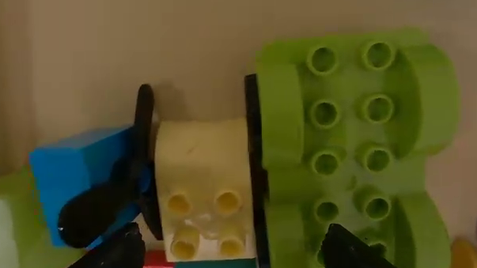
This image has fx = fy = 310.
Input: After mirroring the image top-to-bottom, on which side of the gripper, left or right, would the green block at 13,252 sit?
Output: left
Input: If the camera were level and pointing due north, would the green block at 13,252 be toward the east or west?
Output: west
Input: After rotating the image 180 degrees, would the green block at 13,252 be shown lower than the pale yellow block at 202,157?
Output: no
